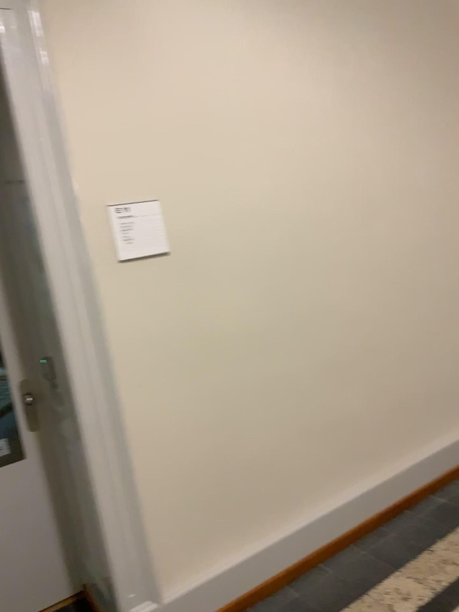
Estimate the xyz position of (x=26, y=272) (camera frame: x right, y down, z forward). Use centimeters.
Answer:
(-91, -12, 228)

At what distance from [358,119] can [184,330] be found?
1.42 metres

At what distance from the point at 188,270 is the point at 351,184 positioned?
3.31ft

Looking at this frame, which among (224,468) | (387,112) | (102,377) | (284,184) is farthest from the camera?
(387,112)

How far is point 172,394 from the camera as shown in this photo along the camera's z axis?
2.01 m

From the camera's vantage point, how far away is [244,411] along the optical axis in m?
2.19

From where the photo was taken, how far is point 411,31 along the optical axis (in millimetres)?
2760

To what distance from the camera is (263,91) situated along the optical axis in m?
2.26

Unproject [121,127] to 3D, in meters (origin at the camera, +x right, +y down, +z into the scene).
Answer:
(-0.40, -0.65, 1.92)

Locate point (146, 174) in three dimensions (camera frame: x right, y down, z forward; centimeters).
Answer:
(-32, -48, 197)

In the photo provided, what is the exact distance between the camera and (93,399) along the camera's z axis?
6.05ft

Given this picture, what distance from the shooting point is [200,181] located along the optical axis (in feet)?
6.87

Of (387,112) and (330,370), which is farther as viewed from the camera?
(387,112)

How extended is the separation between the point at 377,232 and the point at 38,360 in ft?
5.85

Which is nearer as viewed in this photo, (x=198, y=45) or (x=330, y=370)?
(x=198, y=45)

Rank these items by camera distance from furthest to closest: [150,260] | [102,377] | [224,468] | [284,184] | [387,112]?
[387,112], [284,184], [224,468], [150,260], [102,377]

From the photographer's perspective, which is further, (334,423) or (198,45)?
(334,423)

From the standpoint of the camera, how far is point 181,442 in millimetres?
2033

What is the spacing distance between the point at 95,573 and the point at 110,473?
0.82 metres

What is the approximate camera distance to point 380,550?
92.2 inches

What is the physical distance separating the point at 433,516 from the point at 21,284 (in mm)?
2285

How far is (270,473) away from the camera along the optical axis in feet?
7.41

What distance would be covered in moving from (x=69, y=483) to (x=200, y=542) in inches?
28.6
